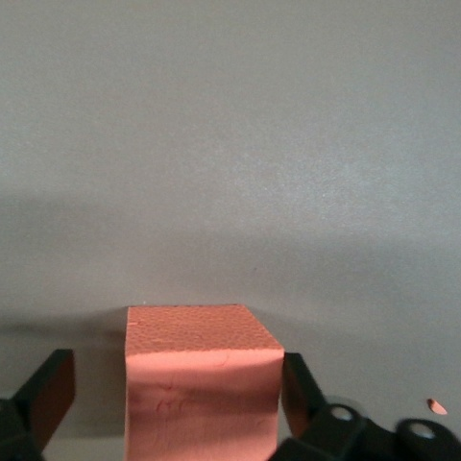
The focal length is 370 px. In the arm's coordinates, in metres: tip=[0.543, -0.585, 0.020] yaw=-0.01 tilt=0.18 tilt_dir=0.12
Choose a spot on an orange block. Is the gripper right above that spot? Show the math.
Orange block: pixel (197, 379)
Going straight down, the gripper lands at: (178, 375)
Error right in the picture ≈ 0.004 m
Error up in the picture ≈ 0.012 m
Picture right, in the arm's axes = (cos(yaw), sin(yaw)) = (cos(-0.01), sin(-0.01)) = (1.000, -0.010)
Picture up, in the arm's axes = (-sin(yaw), cos(yaw)) = (0.010, 1.000)
Move = error right × picture right + error up × picture up = 0.004 × (1.000, -0.010) + 0.012 × (0.010, 1.000) = (0.004, 0.012) m
Goal = tip + move = (0.543, -0.585) + (0.004, 0.012) = (0.547, -0.573) m
Distance to move = √(0.004² + 0.012²) = 0.013 m
Lined up (within 0.02 m)? 0.013 < 0.02, so yes
